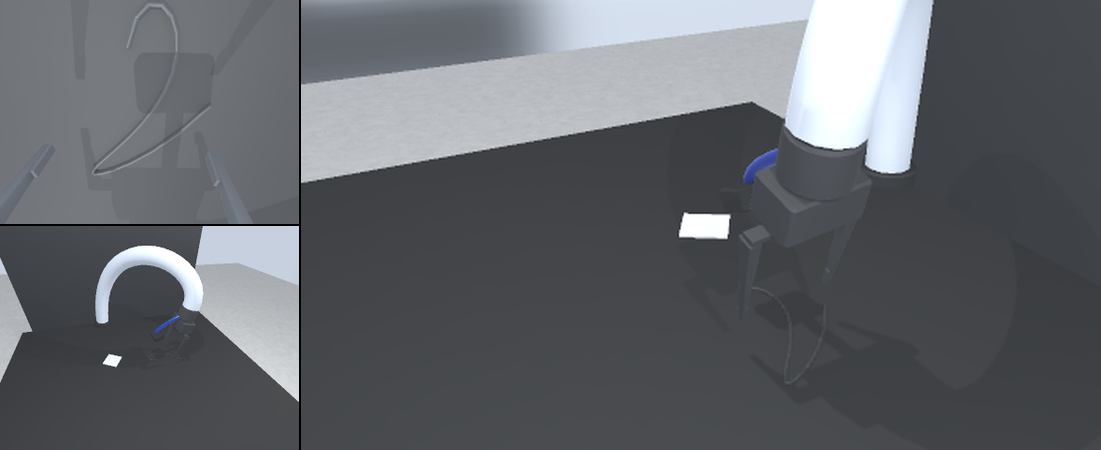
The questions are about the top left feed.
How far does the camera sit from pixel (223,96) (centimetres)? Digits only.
13.1
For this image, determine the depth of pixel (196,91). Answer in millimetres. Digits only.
128
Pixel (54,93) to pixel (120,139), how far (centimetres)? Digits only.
6.9
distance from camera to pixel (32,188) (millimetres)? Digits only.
156
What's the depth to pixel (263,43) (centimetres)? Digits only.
11.6
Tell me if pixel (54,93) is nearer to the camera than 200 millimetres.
yes
